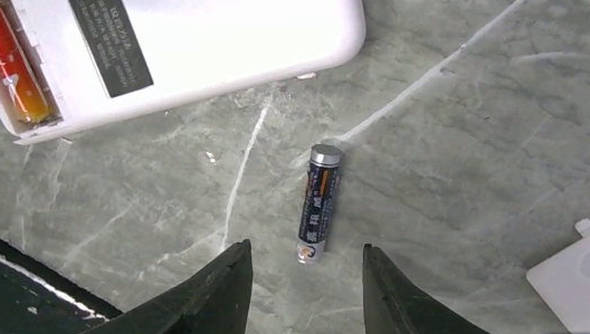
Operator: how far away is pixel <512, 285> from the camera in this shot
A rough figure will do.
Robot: 16 cm
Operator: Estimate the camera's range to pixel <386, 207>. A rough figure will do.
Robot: 16 cm
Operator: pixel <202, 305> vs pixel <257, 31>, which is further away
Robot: Pixel <257, 31>
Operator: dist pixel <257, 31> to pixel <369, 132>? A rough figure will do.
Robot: 5 cm
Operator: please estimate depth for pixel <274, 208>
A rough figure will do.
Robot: 18 cm
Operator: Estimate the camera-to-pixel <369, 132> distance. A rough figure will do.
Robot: 16 cm
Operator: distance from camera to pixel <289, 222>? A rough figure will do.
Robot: 18 cm
